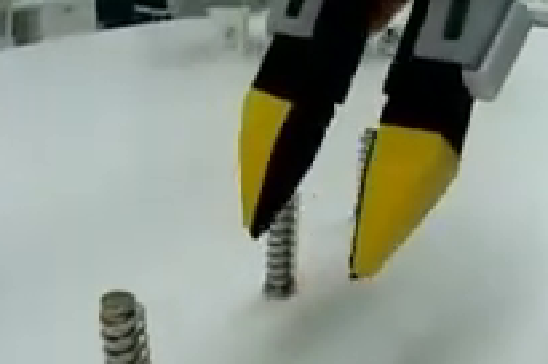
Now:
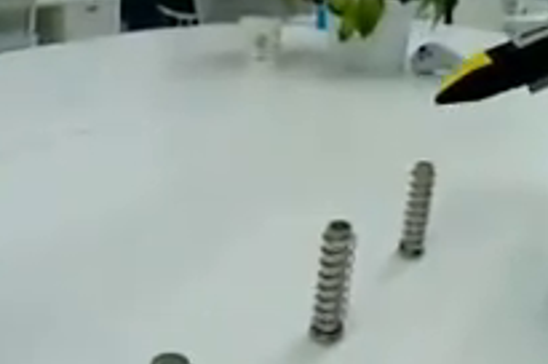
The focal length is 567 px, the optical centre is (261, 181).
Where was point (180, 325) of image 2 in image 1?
[144, 287]
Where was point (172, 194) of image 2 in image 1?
[140, 174]
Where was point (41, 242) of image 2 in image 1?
[17, 223]
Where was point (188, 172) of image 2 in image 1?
[156, 154]
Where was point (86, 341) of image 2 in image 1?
[58, 305]
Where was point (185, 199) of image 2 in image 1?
[153, 178]
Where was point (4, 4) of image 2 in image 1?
out of view
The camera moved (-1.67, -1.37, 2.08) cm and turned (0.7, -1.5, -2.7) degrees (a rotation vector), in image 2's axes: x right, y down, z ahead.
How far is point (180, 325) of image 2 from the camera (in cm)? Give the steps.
Match in image 1: (144, 287)
Lens distortion: small
Without the rotation = (144, 287) rotated by (-0.7, 1.5, 2.7) degrees = (154, 288)
Disparity in y = 288 - 325 = -37 px
Pixels from centre = 288 - 181 = 107 px
Depth = (focal length × move down - pixels from centre × move ahead) / disparity = (567 × (-1.37) - 107 × 2.08) / (-37) = (-776.79 - 222.56) / (-37) = -999.35 / (-37) = 27.0 cm
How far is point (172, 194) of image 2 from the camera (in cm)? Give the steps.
Match in image 1: (140, 174)
Lens distortion: small
Without the rotation = (140, 174) rotated by (-0.7, 1.5, 2.7) degrees = (156, 176)
Disparity in y = 176 - 194 = -18 px
Pixels from centre = 176 - 181 = -5 px
Depth = (focal length × move down - pixels from centre × move ahead) / disparity = (567 × (-1.37) - (-5) × 2.08) / (-18) = (-776.79 - (-10.4)) / (-18) = -766.39 / (-18) = 42.6 cm
